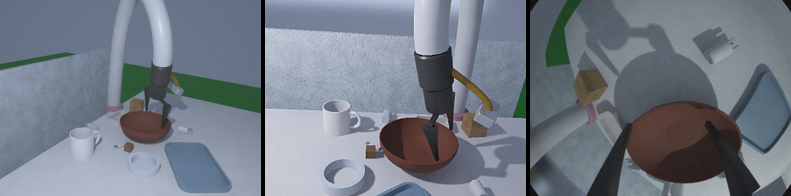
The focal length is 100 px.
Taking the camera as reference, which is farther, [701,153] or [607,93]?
[607,93]

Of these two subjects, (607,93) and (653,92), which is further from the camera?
(607,93)

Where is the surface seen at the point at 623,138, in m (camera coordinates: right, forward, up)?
(-0.039, 0.093, -0.044)

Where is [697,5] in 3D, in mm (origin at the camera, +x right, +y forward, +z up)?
(63, 104, 158)

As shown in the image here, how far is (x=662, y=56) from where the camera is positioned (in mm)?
148

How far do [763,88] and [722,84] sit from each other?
3.99 inches

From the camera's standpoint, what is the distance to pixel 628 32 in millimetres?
147

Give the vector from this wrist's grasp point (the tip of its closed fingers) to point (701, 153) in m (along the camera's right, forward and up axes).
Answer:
(0.077, 0.052, -0.085)

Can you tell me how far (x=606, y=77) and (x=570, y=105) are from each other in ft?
1.417

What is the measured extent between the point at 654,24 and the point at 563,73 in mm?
629

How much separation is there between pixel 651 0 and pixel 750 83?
238 millimetres

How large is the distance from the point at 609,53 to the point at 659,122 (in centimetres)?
17.3

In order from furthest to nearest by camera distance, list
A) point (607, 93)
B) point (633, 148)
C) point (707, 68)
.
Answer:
point (607, 93) > point (633, 148) > point (707, 68)

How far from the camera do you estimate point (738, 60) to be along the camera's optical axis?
4.61 inches

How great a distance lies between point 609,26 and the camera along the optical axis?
5.86 inches

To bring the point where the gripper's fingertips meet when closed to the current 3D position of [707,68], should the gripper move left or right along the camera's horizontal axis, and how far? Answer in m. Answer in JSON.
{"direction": "right", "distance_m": 0.062}

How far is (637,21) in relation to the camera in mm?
136

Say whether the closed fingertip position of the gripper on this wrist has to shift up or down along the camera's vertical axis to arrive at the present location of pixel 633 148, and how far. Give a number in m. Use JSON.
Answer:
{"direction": "down", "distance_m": 0.059}

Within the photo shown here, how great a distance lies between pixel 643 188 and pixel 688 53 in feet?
2.813

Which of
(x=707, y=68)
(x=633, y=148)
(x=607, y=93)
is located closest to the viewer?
(x=707, y=68)

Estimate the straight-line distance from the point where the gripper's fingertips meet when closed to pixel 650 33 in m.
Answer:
0.147

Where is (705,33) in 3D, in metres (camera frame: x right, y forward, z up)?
(0.071, 0.120, 0.101)

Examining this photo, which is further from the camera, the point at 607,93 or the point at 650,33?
the point at 607,93

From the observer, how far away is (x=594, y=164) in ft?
1.137

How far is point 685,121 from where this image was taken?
0.552 feet

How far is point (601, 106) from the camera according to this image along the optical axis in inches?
8.47

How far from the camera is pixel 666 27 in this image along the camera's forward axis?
0.131m
